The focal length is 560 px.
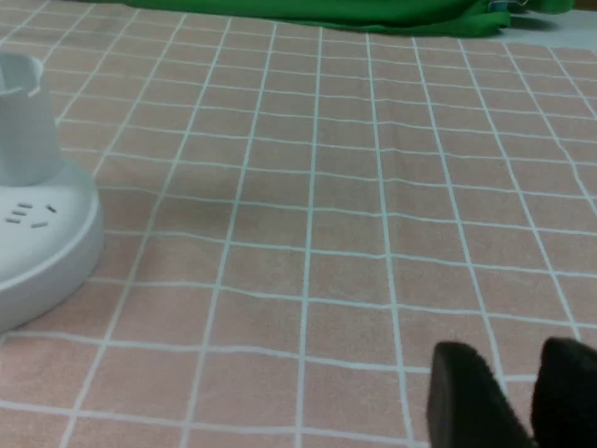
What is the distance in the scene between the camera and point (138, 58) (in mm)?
511

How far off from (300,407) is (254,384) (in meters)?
0.025

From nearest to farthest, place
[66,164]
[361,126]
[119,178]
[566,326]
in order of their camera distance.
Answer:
[566,326]
[66,164]
[119,178]
[361,126]

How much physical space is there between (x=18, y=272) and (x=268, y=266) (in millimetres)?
127

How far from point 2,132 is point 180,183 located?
0.113 m

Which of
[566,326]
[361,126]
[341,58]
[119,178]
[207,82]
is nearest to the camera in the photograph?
[566,326]

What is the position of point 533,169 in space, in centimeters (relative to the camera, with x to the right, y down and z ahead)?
(17.4, -4.0, 42.1)

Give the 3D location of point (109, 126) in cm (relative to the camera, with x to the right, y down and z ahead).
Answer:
(-14.0, -7.3, 42.2)

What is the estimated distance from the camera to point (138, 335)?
0.278m

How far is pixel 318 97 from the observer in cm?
48.1

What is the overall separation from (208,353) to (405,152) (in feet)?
0.751

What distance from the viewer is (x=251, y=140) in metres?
0.423

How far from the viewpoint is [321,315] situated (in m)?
0.297

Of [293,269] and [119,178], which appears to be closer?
[293,269]

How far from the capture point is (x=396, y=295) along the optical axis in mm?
313

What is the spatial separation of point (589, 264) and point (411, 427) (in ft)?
0.560

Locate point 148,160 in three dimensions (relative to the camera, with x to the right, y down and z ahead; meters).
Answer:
(-0.104, -0.044, 0.393)

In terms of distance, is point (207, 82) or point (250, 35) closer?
point (207, 82)

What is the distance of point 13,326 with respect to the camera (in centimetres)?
27.5

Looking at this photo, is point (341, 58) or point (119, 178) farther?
point (341, 58)

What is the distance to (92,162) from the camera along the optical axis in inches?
15.16

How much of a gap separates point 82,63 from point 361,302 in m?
0.343

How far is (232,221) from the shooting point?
0.351m
